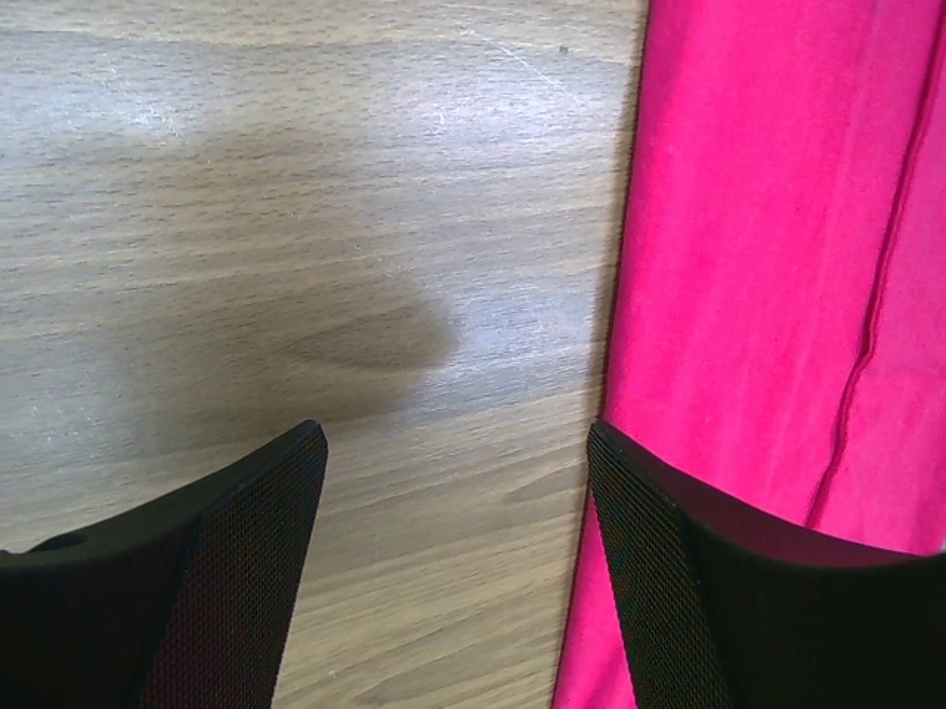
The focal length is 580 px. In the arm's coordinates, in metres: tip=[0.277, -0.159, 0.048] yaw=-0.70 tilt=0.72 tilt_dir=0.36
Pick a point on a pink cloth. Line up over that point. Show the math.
Pink cloth: at (776, 368)
Spot straight below the gripper: (410, 383)
Offset right in the picture ≈ 0.164 m
Offset up in the picture ≈ -0.015 m (measured parallel to the ground, though from here the point appears above the landing spot)
Picture right, in the arm's axes = (cos(yaw), sin(yaw)) = (cos(-0.70), sin(-0.70)) = (0.765, -0.644)
Picture up, in the arm's axes = (-sin(yaw), cos(yaw)) = (0.644, 0.765)
Move = offset right × picture right + offset up × picture up = 0.164 × (0.765, -0.644) + (-0.015) × (0.644, 0.765) = (0.116, -0.117) m
Goal = tip + move = (0.277, -0.159) + (0.116, -0.117) = (0.393, -0.276) m
Length of the move = √(0.116² + (-0.117)²) = 0.165 m
Lined up to begin with (within 0.02 m)? 0.165 ≥ 0.02, so no
